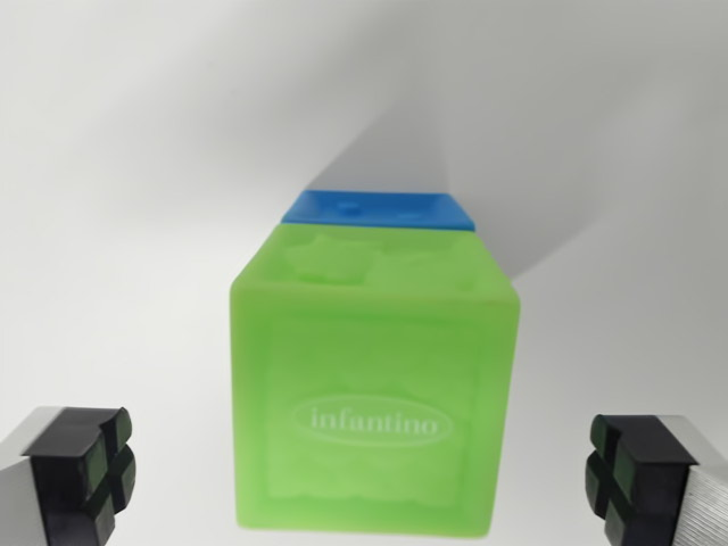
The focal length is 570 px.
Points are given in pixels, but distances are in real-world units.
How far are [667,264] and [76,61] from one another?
218 mm

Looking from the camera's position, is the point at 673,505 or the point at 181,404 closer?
the point at 673,505

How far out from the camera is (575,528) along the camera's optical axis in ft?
0.818

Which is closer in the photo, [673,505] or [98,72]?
[673,505]

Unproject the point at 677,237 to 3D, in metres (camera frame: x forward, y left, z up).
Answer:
(0.210, -0.110, 0.014)

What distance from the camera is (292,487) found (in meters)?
0.119

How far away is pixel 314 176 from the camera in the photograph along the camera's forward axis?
8.04 inches

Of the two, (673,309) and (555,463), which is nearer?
(673,309)

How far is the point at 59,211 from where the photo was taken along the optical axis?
0.685ft

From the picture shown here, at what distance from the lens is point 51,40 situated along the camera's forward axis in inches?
7.52

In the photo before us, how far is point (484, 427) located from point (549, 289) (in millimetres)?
115

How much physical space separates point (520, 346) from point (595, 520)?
0.089 metres

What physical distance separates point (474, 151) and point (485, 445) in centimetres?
11.6

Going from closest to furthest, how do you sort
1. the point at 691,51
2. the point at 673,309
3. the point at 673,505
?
the point at 673,505, the point at 691,51, the point at 673,309

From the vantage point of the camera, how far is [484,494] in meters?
0.118

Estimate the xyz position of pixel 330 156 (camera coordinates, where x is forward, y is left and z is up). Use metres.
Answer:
(0.202, 0.015, 0.042)

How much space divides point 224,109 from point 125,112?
0.034 m

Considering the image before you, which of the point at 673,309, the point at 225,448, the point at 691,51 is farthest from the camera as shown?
the point at 225,448

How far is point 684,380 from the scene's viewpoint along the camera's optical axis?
0.746 ft

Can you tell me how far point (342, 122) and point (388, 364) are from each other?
113mm

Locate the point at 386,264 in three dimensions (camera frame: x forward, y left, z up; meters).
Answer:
(0.124, -0.003, 0.002)

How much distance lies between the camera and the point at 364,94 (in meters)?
0.195

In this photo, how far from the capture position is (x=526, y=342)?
0.223 meters
